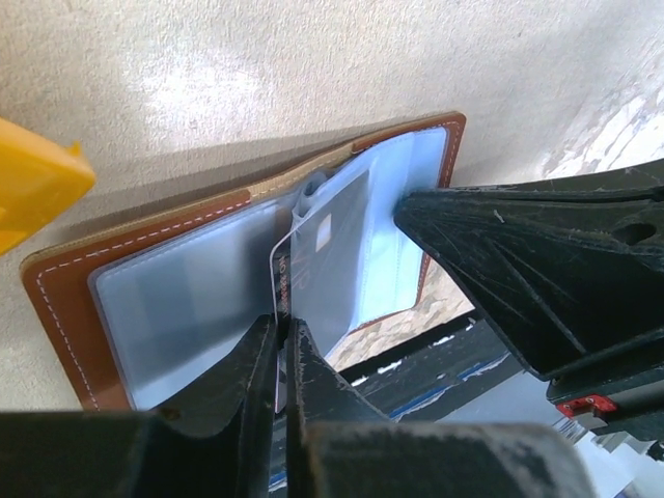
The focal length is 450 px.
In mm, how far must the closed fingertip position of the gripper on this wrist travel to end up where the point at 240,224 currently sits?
37

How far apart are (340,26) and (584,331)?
0.403 ft

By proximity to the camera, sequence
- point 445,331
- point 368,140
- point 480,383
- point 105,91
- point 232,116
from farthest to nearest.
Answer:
point 480,383
point 445,331
point 368,140
point 232,116
point 105,91

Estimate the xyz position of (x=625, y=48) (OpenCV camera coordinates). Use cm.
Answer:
(13.8, -9.5, 21.8)

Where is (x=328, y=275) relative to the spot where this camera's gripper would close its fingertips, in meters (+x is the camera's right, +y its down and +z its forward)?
(0.015, -0.016, 0.010)

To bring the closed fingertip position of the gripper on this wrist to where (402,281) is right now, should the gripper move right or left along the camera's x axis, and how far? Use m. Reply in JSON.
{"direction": "right", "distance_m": 0.049}

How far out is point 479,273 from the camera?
6.60 inches

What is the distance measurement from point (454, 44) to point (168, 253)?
4.64 inches

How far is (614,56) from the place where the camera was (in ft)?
0.712

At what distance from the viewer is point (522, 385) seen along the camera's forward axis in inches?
17.95

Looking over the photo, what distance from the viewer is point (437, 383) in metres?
0.326

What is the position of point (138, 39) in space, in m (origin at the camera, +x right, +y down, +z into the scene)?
(-0.044, -0.048, 0.099)

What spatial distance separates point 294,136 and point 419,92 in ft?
0.167

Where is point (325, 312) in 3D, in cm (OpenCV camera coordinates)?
(-0.3, 2.4, 16.6)

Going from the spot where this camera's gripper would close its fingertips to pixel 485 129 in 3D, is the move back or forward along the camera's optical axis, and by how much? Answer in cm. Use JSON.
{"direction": "forward", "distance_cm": 4.5}

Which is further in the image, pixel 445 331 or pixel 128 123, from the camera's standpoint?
pixel 445 331

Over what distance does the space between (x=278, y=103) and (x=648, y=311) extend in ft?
0.405

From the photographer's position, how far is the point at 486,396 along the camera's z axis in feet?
1.339

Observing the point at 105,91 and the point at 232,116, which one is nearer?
the point at 105,91

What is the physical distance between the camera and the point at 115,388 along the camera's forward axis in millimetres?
141

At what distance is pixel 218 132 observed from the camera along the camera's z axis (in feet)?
0.405

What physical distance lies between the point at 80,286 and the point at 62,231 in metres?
0.016

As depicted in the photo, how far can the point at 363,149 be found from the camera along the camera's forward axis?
15.2 cm

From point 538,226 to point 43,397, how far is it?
0.553 feet

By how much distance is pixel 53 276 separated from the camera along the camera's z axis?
112mm

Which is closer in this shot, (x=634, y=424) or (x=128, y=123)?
(x=128, y=123)

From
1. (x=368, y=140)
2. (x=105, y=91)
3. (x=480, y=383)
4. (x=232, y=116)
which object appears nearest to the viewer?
(x=105, y=91)
